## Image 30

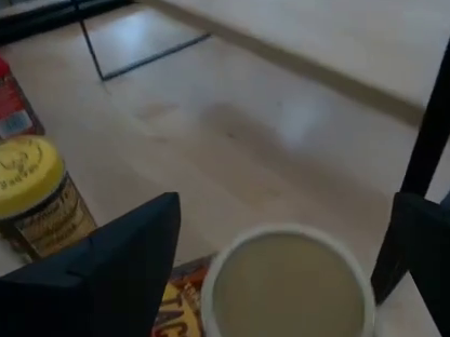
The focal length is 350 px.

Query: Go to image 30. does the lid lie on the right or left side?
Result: Left
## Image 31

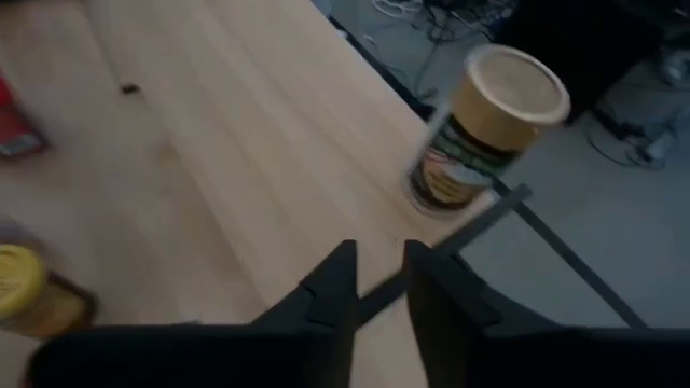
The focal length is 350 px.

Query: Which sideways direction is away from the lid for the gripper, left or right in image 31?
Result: Right
